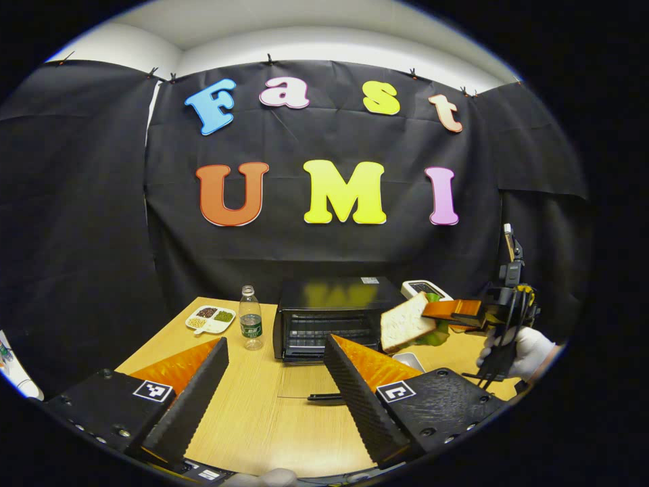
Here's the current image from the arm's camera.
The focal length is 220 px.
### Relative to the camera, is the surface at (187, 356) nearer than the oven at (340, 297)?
yes

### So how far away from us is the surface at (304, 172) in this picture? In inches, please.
around 32 in

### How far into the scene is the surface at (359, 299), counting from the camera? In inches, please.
around 19 in

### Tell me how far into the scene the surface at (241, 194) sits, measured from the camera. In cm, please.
around 78 cm

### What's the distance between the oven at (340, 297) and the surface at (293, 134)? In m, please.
around 0.73 m

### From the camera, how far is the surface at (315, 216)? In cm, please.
around 84 cm

